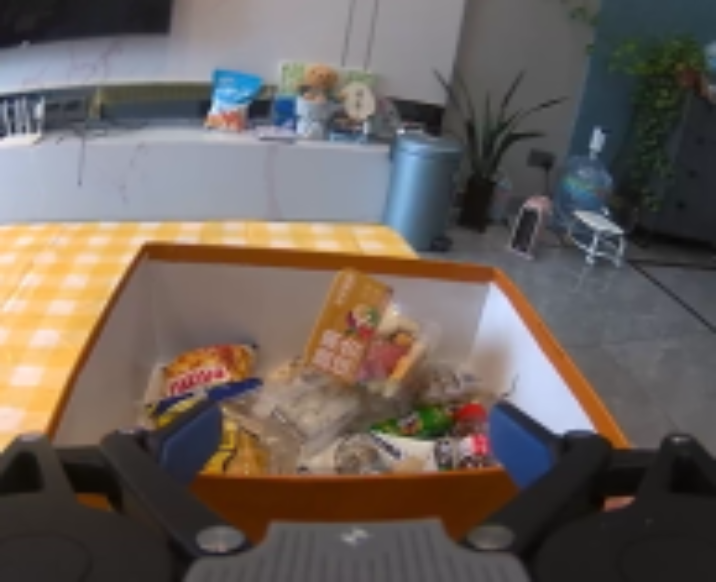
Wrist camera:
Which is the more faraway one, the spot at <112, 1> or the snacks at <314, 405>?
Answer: The spot at <112, 1> is further away.
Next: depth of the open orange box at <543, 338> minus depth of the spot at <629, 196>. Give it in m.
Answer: That's about -1.90 m.
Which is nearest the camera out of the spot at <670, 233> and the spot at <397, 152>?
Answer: The spot at <397, 152>, I think.
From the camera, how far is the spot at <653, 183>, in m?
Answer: Looks like 2.09 m.
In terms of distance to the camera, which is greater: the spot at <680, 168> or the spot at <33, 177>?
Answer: The spot at <680, 168> is further.
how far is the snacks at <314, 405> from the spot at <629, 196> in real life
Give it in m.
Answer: Roughly 2.51 m in a straight line.
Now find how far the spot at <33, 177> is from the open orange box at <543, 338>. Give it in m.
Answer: Just about 1.75 m.
